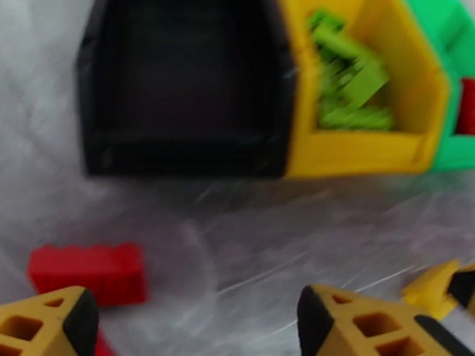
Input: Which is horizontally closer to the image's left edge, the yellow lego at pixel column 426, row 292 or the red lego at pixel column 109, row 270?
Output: The red lego.
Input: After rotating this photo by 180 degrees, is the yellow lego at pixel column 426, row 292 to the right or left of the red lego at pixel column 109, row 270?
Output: Left.
